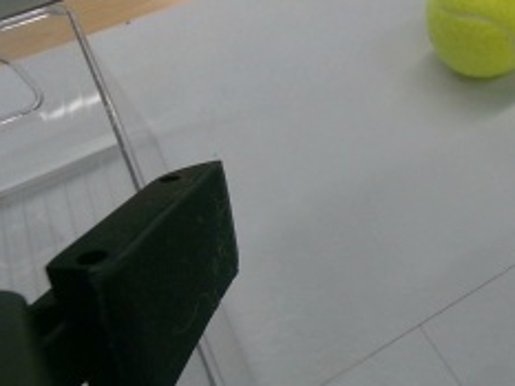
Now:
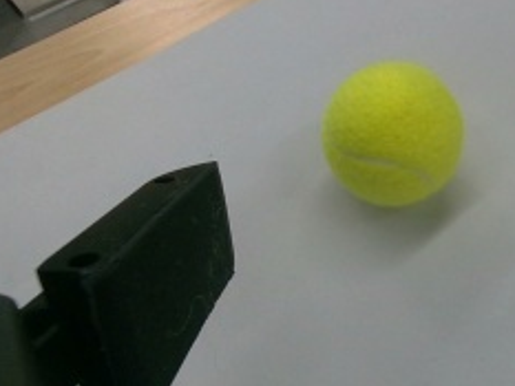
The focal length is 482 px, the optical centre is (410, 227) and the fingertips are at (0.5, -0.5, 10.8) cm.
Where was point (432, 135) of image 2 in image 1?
out of view
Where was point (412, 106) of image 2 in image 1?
out of view
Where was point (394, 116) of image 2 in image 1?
out of view
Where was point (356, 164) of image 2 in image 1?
[457, 20]
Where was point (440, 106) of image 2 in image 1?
out of view
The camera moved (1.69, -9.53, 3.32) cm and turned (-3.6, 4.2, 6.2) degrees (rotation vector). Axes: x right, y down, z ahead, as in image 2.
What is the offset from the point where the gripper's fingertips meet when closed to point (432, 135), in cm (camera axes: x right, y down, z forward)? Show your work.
Same point in image 1: out of view, so can't triangulate
Depth ≈ 20.1 cm
Right of the camera = (x - centre x) · depth / focal length = (432 - 410) · 20.1 / 482 = 0.9 cm
Down from the camera = (y - centre y) · depth / focal length = (135 - 227) · 20.1 / 482 = -3.8 cm
Offset = (right, down, depth) - fingertips = (0.9, -3.8, 20.1) - (0.5, -0.5, 10.8) = (0.4, -3.3, 9.3) cm
Between the fingers? no
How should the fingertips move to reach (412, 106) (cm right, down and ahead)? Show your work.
Same point in image 1: out of view, so can't triangulate
Depth ≈ 19.7 cm
Right of the camera = (x - centre x) · depth / focal length = (412 - 410) · 19.7 / 482 = 0.1 cm
Down from the camera = (y - centre y) · depth / focal length = (106 - 227) · 19.7 / 482 = -4.9 cm
Offset = (right, down, depth) - fingertips = (0.1, -4.9, 19.7) - (0.5, -0.5, 10.8) = (-0.4, -4.4, 8.9) cm
Between the fingers? no
